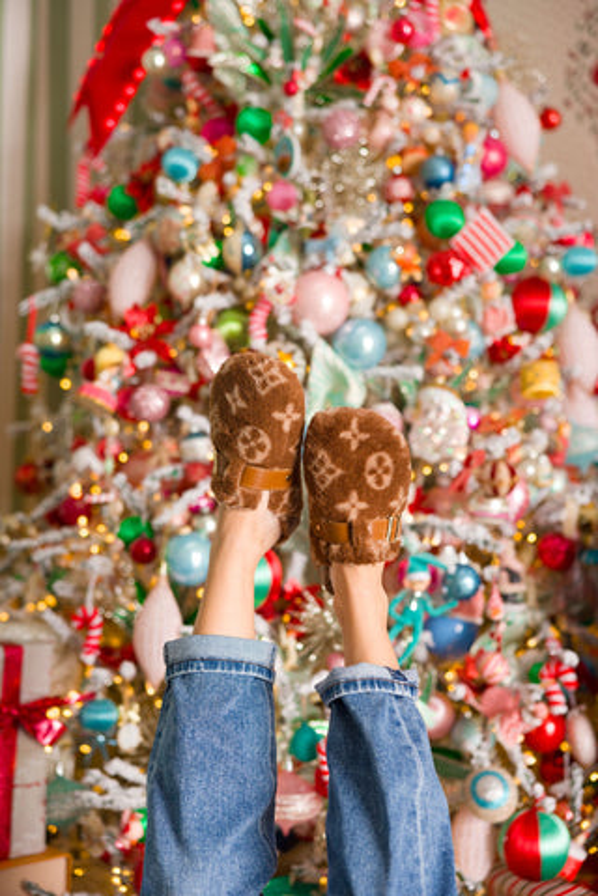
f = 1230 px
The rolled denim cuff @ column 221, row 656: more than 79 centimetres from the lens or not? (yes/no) Yes.
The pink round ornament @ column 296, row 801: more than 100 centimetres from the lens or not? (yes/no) Yes.
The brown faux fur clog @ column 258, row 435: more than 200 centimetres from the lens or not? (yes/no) No.
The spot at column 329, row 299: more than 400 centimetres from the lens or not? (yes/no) No.
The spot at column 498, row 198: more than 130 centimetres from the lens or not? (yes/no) Yes.
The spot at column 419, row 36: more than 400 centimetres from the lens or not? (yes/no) No.
